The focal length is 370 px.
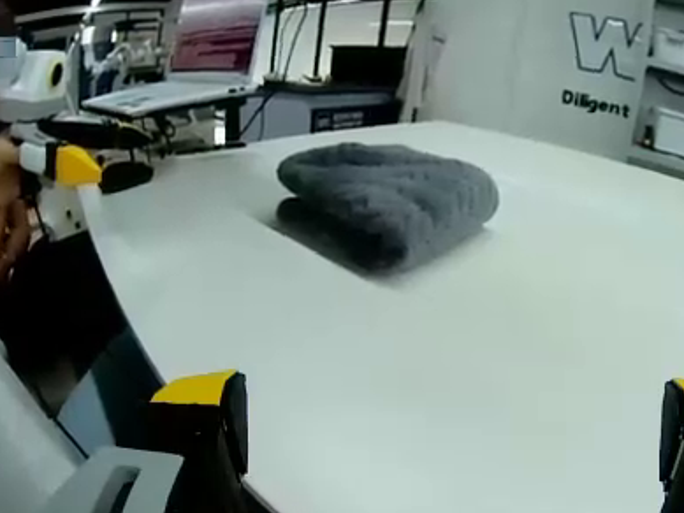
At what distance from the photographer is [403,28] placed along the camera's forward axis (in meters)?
3.50

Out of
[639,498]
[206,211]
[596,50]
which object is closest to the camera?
[639,498]

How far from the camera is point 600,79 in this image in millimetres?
1971

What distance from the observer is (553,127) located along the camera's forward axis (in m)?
2.37

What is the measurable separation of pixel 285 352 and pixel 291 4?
18.784 feet

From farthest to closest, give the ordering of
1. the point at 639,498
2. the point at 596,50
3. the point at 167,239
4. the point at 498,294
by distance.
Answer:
the point at 596,50, the point at 167,239, the point at 498,294, the point at 639,498

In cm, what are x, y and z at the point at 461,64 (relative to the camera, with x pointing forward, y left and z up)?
(258.5, -89.8, 154.7)

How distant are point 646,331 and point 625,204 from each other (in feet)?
1.36

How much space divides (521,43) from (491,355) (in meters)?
2.92

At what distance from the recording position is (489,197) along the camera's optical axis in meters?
0.37

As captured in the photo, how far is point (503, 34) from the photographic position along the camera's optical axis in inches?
90.11

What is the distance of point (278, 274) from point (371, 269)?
0.269 ft

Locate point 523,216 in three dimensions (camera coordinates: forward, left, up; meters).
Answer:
(0.446, -0.236, 0.050)

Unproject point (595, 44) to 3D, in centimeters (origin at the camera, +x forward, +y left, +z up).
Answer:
(189.3, -174.3, 153.2)

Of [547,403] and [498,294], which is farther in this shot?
[498,294]

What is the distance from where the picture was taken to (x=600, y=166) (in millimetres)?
801

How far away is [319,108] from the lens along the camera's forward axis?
238.9cm

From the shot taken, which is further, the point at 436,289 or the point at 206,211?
the point at 206,211

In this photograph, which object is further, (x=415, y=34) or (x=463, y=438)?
(x=415, y=34)

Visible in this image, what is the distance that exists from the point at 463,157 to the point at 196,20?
2.256ft

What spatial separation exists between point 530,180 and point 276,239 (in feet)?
1.60

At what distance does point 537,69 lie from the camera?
2.27 m

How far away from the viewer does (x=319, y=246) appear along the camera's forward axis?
14.46 inches
